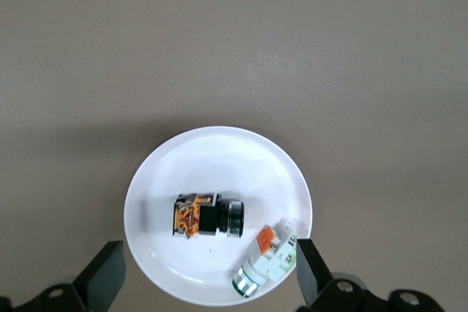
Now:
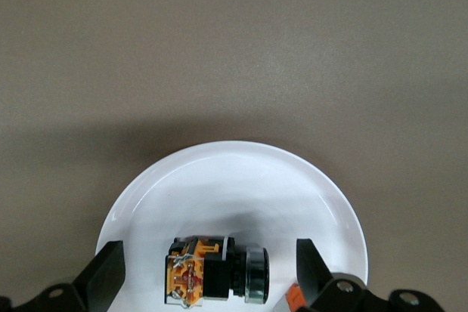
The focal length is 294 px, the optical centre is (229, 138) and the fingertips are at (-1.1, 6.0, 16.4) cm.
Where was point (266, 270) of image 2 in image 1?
[242, 214]
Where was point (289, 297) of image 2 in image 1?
[258, 238]
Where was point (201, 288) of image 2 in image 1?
[198, 225]
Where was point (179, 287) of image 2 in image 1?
[183, 224]
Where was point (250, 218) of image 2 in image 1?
[233, 181]
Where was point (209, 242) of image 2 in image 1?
[203, 196]
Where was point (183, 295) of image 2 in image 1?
[185, 230]
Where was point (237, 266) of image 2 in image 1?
[222, 211]
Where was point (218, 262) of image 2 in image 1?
[210, 208]
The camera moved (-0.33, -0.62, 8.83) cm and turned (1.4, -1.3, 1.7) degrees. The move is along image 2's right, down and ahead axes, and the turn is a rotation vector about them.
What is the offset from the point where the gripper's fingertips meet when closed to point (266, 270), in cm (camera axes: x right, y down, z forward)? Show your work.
In image 1: (242, 214)
Lens distortion: small
Corrected for the turn = (242, 214) rotated by (-1.4, 1.3, -1.7) degrees = (251, 221)
Parallax in y = 221 - 270 = -49 px
Pixels from centre = 221 - 138 = 83 px
Depth = (focal length * move down - pixels from centre * move ahead) / parallax = (294 * (-0.62) - 83 * 8.83) / (-49) = (-182.28 - 732.89) / (-49) = -915.17 / (-49) = 18.7 cm
Right of the camera = (x - centre x) * depth / focal length = (266 - 229) * 18.7 / 294 = 2.4 cm
Down from the camera = (y - centre y) * depth / focal length = (270 - 138) * 18.7 / 294 = 8.4 cm
Offset = (right, down, depth) - fingertips = (2.4, 8.4, 18.7) - (-1.1, 6.0, 16.4) = (3.5, 2.4, 2.3) cm
Is that point where the fingertips would close? no
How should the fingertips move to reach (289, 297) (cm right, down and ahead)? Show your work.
In image 1: (258, 238)
Lens distortion: small
Corrected for the turn = (258, 238) rotated by (-1.4, 1.3, -1.7) degrees = (268, 245)
Parallax in y = 245 - 297 = -52 px
Pixels from centre = 245 - 138 = 107 px
Depth = (focal length * move down - pixels from centre * move ahead) / parallax = (294 * (-0.62) - 107 * 8.83) / (-52) = (-182.28 - 944.81) / (-52) = -1127.09 / (-52) = 21.7 cm
Right of the camera: about 4.5 cm
Down from the camera: about 11.9 cm
Offset = (right, down, depth) - fingertips = (4.5, 11.9, 21.7) - (-1.1, 6.0, 16.4) = (5.6, 5.9, 5.3) cm
Is that point where the fingertips would close? no
